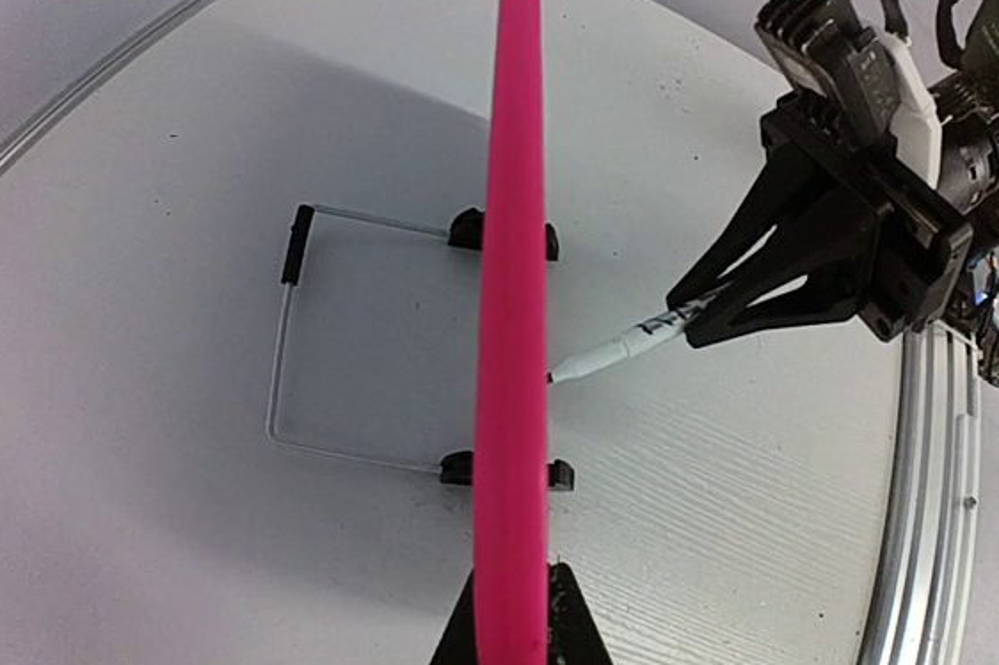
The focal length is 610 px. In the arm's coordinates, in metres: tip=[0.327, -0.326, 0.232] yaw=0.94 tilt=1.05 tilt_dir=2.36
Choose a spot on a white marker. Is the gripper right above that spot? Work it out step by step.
White marker: pixel (658, 331)
Where the gripper would land: (419, 615)
Offset right in the picture ≈ 0.067 m
Offset up in the picture ≈ 0.096 m
Picture right, in the arm's axes = (cos(yaw), sin(yaw)) = (cos(0.94), sin(0.94)) = (0.590, 0.808)
Picture up, in the arm's axes = (-sin(yaw), cos(yaw)) = (-0.808, 0.590)
Move = offset right * picture right + offset up * picture up = 0.067 * (0.590, 0.808) + 0.096 * (-0.808, 0.590) = (-0.038, 0.111) m
New position = tip + move = (0.327, -0.326) + (-0.038, 0.111) = (0.289, -0.215) m
Distance to move = sqrt((-0.038)^2 + 0.111^2) = 0.117 m
Lined up (within 0.02 m)? 0.117 >= 0.02, so no
